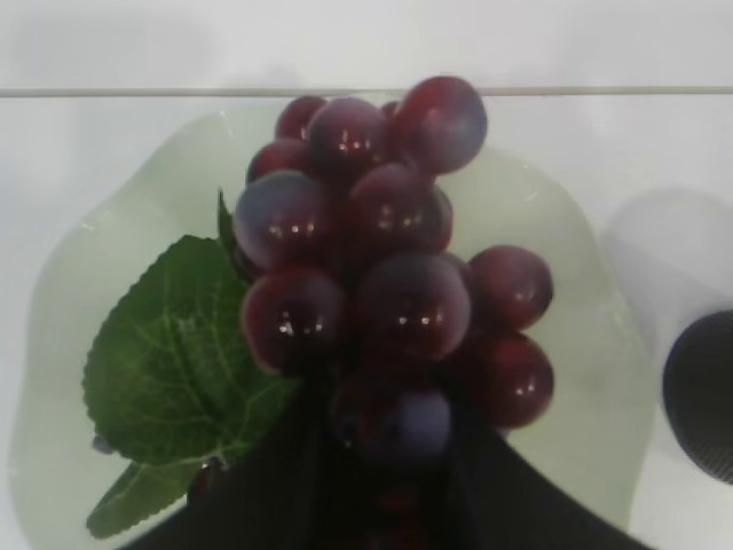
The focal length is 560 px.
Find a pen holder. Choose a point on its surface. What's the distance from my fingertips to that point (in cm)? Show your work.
Where the fingertips would meet: at (377, 404), depth ~ 12.0 cm
Pen holder: at (701, 395), depth ~ 23.2 cm
Ahead = object depth - fingertip depth = 23.2 - 12.0 = 11.2 cm
Right of the fingertips ~ 13.4 cm
Down from the fingertips ~ 2.5 cm
Total distance = sqrt(ahead**2 + right**2 + down**2) = sqrt(11.2**2 + 13.4**2 + 2.5**2) = 17.6 cm
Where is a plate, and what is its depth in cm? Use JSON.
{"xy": [550, 229], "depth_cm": 26.9}
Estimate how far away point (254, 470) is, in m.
0.079
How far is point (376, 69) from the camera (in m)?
0.281
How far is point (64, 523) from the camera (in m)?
0.226
